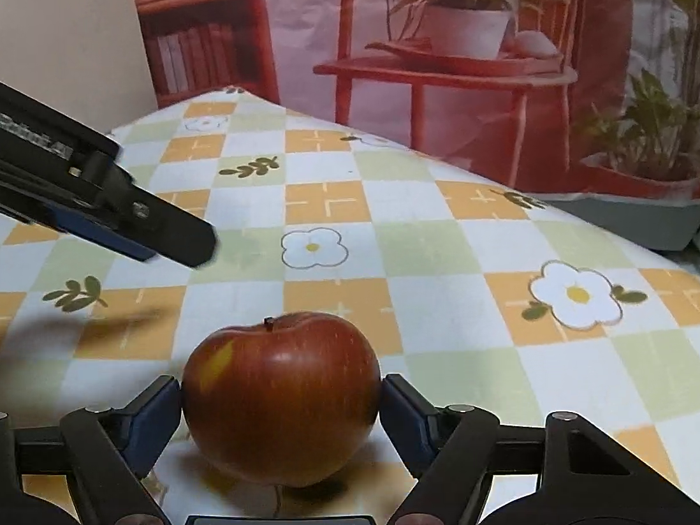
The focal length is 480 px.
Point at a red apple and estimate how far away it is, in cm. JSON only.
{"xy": [281, 396], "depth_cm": 11.9}
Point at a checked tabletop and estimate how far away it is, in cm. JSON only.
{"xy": [430, 237], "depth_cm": 28.3}
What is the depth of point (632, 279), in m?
0.232
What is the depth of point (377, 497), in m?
0.161
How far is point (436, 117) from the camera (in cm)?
78.9
